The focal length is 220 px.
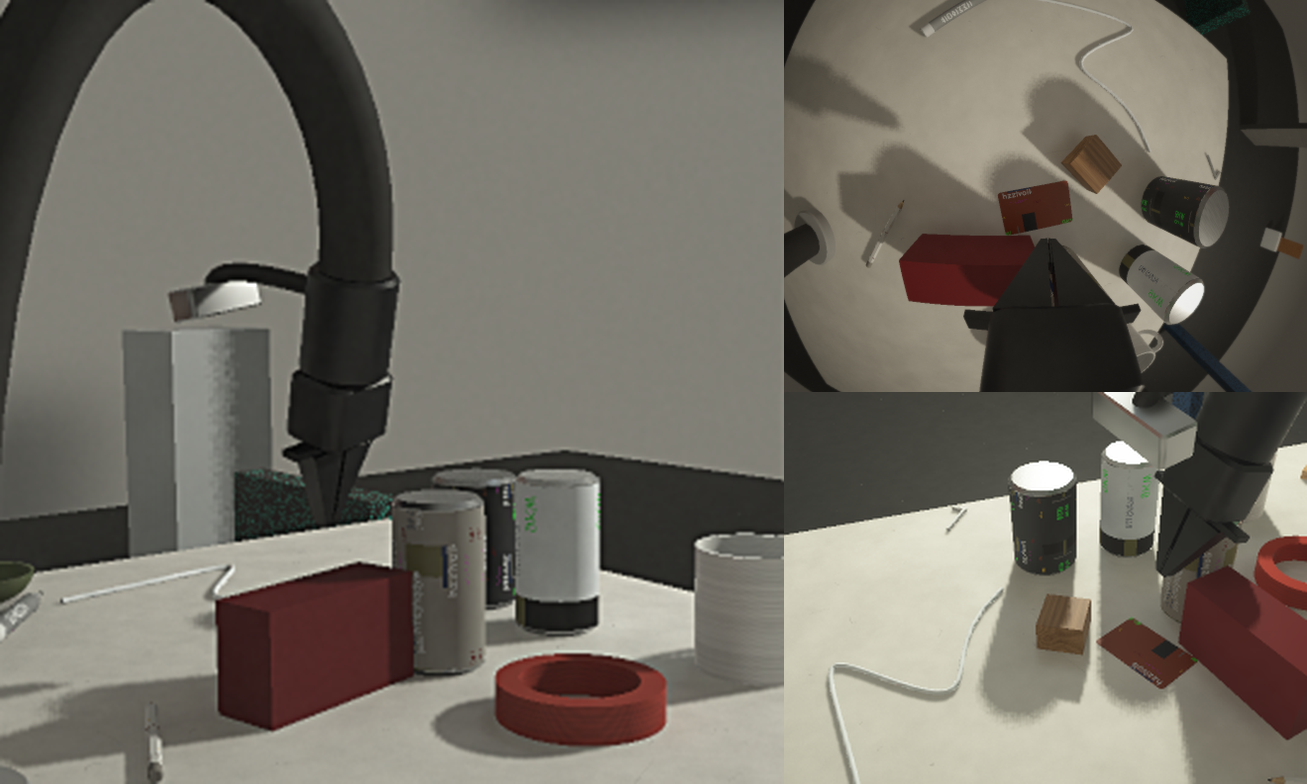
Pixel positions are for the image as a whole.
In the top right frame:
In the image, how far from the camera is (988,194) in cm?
24.6

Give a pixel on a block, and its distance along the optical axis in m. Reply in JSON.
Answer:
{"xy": [963, 268], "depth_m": 0.180}

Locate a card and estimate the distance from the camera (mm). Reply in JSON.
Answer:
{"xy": [1035, 207], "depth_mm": 261}

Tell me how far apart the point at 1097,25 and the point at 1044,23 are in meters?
0.078

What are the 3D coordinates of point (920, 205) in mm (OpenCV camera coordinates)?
(-150, 13, 231)

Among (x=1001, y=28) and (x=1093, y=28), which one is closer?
(x=1001, y=28)

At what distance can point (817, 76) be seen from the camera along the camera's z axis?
0.153m

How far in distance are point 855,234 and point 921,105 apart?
0.201m

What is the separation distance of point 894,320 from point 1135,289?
1.212 feet

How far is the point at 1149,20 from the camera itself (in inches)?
9.66

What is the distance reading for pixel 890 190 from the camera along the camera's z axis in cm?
21.9

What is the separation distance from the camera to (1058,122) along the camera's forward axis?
0.248m

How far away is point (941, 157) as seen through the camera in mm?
227

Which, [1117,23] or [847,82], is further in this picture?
[1117,23]

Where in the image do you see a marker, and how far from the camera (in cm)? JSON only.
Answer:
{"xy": [960, 9], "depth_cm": 17.9}

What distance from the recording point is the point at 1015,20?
21.0 centimetres

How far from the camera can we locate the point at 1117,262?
12.02 inches

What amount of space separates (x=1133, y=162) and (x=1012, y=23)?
24.6 centimetres

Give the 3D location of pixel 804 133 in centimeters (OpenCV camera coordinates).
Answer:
(-35.5, -8.6, 16.6)

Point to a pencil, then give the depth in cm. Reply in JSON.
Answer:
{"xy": [884, 234], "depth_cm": 21.9}

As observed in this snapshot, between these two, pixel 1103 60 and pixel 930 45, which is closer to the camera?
pixel 930 45

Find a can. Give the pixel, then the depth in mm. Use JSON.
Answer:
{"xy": [1161, 283], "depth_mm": 217}
